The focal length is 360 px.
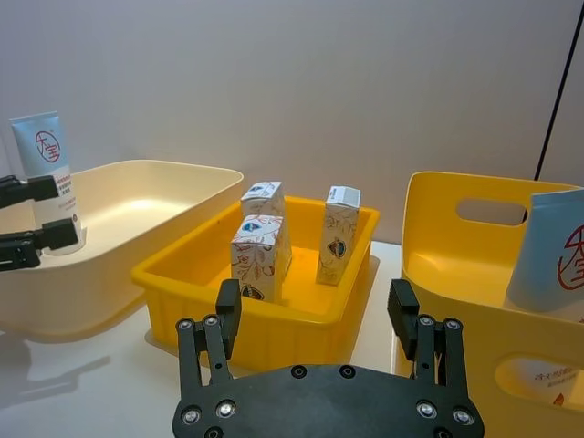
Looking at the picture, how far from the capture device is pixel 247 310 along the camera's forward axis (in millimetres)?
251

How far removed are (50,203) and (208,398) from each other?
1.403 ft

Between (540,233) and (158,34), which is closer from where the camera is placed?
(540,233)

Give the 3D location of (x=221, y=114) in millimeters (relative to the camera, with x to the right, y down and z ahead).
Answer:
(-112, -162, 554)

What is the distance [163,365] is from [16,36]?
685 millimetres

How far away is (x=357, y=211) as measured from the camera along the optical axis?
1.203 feet

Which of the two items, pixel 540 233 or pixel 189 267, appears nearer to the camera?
pixel 540 233

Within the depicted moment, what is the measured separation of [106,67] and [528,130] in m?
0.636

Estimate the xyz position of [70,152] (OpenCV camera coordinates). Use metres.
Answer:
(-0.441, -0.131, 0.703)

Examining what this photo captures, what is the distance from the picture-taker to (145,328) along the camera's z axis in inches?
13.32

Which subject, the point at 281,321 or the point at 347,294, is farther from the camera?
the point at 347,294

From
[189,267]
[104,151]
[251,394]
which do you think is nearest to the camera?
[251,394]

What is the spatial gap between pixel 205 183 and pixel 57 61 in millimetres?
353

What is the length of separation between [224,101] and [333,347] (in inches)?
16.23

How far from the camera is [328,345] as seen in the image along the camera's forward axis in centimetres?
25.3

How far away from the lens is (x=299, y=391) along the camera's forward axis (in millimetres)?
113

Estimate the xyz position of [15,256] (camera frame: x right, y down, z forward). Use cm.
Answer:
(-17.5, 2.4, 22.3)

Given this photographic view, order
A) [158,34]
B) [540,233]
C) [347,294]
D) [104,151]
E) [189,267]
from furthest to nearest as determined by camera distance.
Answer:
[104,151] > [158,34] > [189,267] > [347,294] > [540,233]

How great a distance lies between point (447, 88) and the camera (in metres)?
0.430

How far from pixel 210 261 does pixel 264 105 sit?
24.9 centimetres

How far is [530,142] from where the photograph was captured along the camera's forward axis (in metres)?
0.419

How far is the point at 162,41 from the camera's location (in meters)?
0.544

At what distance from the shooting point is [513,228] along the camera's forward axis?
434 mm
